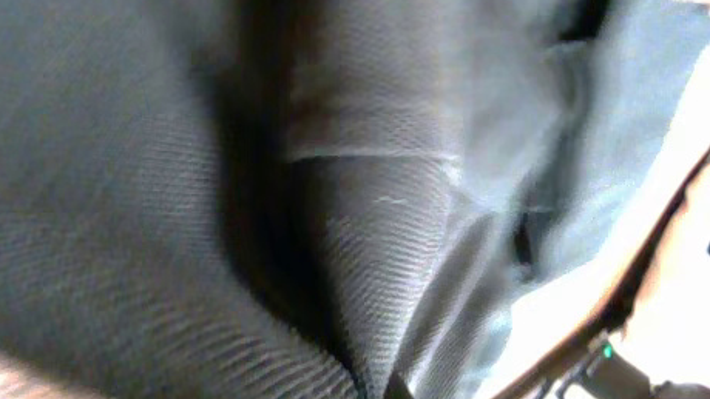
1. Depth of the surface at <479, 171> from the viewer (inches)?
8.9 in
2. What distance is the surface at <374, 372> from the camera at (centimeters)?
8.1 cm
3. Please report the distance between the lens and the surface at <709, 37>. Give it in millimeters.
327 mm
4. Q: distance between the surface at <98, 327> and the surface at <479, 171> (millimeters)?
173 mm
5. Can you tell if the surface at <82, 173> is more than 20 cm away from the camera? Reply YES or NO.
NO
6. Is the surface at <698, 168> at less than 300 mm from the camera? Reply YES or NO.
NO
